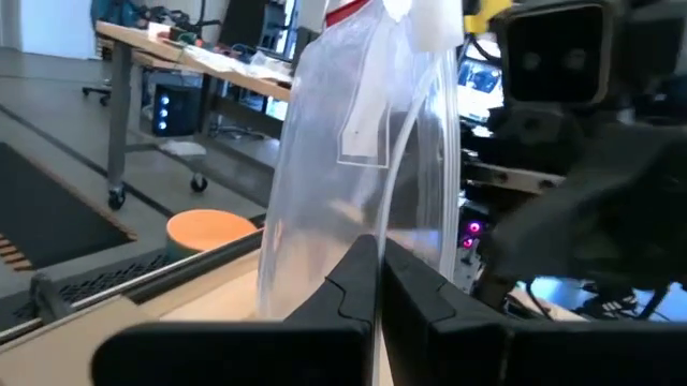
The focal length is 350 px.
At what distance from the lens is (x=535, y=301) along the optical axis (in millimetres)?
615

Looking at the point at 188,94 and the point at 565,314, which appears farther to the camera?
the point at 188,94

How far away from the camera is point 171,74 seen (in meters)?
3.27

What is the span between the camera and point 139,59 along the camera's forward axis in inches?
111.92

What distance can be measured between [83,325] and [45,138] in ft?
10.36

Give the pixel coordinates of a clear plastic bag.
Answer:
[365,161]

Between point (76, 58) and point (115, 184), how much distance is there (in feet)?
12.59

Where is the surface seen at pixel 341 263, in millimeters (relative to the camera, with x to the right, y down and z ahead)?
(-1, 16, 84)

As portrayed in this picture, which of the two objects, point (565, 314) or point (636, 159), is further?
point (565, 314)

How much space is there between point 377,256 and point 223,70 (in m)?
1.35

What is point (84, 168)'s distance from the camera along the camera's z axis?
2.35m

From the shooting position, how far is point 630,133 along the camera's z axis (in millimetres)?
119

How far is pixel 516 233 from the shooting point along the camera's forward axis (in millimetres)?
95

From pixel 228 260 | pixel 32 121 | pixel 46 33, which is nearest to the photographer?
pixel 228 260

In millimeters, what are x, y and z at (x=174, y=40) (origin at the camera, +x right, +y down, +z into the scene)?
(-785, -714, 1579)

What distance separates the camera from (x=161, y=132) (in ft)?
10.59

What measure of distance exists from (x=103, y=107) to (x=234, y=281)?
4.15m

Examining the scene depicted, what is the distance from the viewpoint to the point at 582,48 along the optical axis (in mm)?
149
